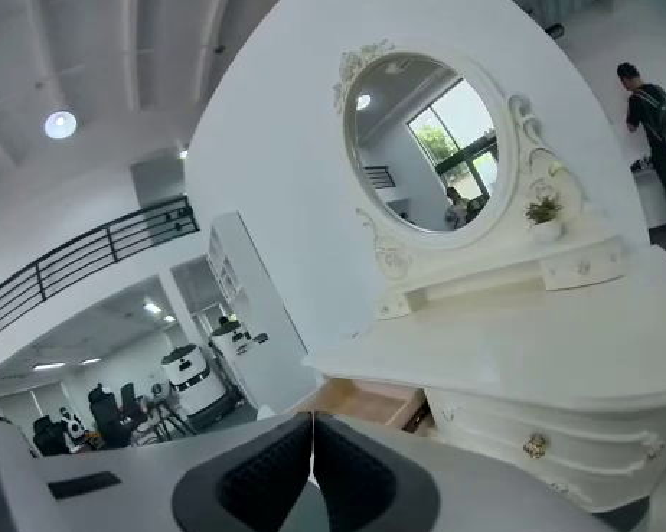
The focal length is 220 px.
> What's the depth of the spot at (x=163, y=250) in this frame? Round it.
3.1 m.
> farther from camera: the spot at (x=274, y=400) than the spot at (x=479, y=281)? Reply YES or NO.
YES.
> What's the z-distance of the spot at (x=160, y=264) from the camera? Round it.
3.0 m.
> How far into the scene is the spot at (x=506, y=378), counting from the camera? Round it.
0.2 m.
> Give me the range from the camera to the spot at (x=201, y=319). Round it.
3.1 m.
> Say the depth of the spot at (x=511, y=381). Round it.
0.2 m.
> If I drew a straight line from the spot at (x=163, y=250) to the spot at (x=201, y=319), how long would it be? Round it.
1.4 m.
